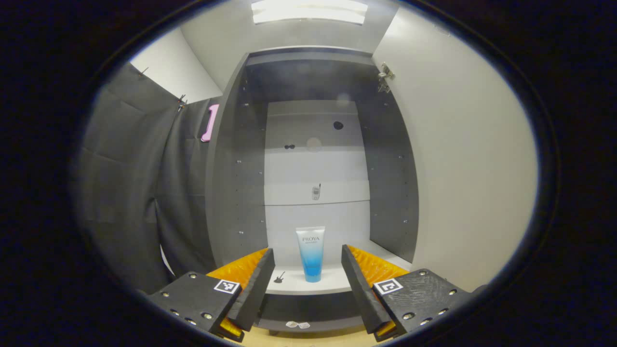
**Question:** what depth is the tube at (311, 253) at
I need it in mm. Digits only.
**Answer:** 255

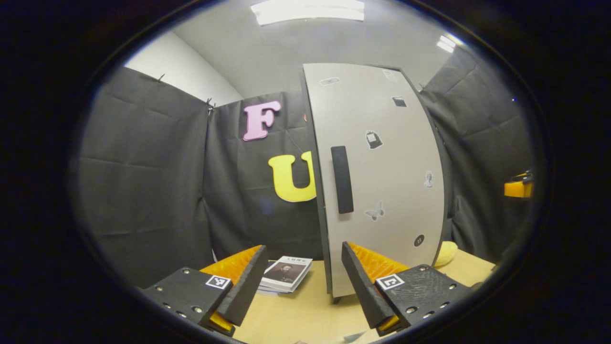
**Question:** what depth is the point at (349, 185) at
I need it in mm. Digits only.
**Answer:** 354

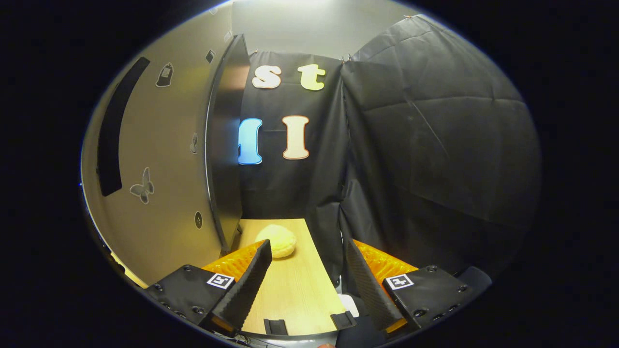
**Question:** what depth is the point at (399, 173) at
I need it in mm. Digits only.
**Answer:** 535

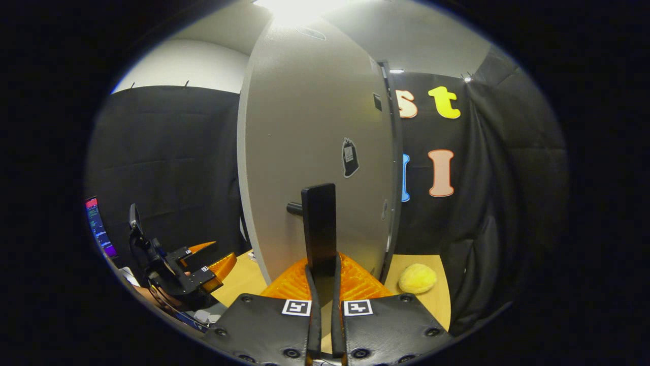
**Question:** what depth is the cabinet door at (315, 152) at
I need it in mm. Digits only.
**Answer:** 142

